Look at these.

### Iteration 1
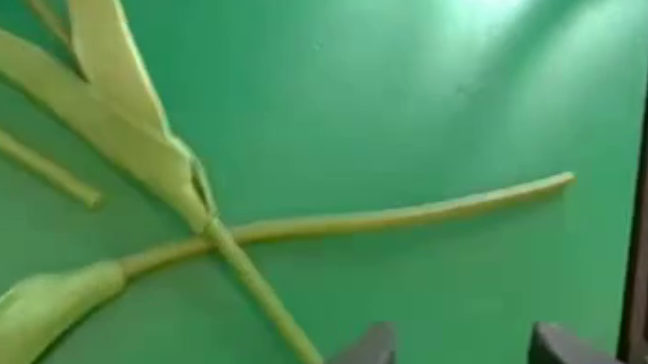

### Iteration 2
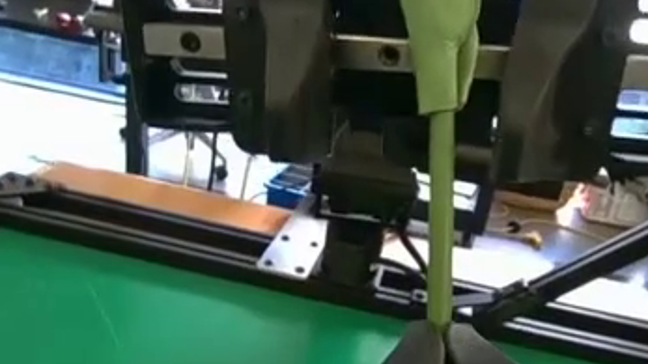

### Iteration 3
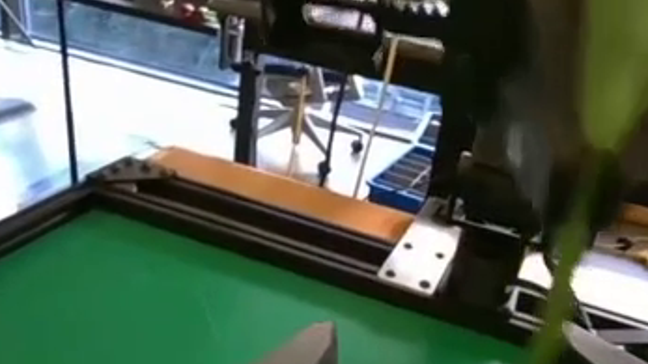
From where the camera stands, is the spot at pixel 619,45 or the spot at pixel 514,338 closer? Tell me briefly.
The spot at pixel 619,45 is in front.
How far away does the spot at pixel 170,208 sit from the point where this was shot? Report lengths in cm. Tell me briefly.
About 59.3 centimeters from the camera.
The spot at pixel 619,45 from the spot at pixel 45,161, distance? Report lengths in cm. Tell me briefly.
~301.7 centimeters
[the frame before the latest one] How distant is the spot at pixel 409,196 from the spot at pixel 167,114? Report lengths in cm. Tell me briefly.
Looks like 35.3 centimeters.
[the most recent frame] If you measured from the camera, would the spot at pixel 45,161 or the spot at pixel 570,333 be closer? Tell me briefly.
It's the spot at pixel 570,333.
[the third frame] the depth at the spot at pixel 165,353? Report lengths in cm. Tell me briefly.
Roughly 42.0 centimeters from the viewpoint.
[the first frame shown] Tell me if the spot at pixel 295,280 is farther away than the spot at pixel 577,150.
No
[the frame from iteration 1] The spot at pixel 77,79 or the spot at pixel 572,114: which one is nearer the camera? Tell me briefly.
That's the spot at pixel 77,79.
